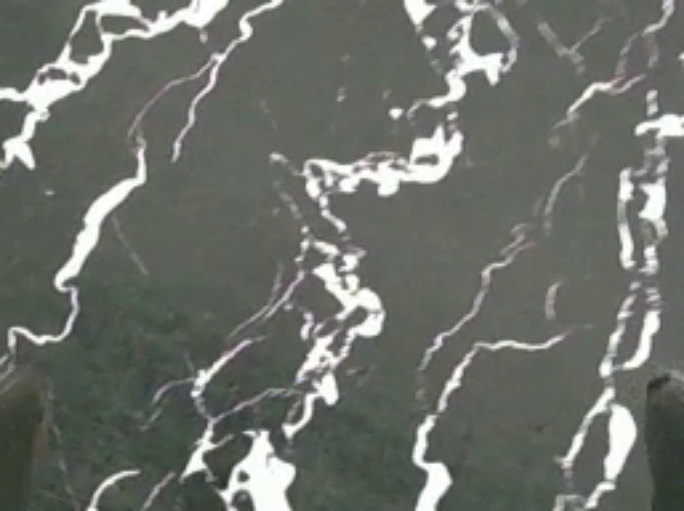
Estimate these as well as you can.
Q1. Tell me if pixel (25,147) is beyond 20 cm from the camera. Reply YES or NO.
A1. YES

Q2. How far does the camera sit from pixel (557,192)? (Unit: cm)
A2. approximately 40.5 cm

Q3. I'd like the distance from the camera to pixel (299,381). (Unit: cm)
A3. approximately 35.2 cm

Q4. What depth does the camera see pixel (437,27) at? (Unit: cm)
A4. approximately 42.7 cm

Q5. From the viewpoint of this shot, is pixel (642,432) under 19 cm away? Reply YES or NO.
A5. NO

